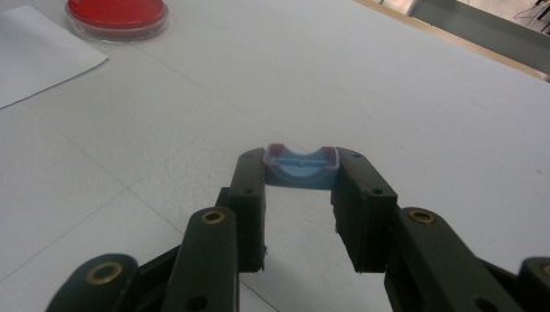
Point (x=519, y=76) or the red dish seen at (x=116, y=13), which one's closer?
The red dish seen at (x=116, y=13).
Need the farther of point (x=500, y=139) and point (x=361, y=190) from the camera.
Point (x=500, y=139).
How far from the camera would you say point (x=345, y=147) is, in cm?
20.1 centimeters.
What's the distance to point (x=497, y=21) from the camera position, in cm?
136.6 centimeters.
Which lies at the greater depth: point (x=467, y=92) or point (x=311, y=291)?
Point (x=467, y=92).
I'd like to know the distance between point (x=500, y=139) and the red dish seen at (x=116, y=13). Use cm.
34.6 centimeters.
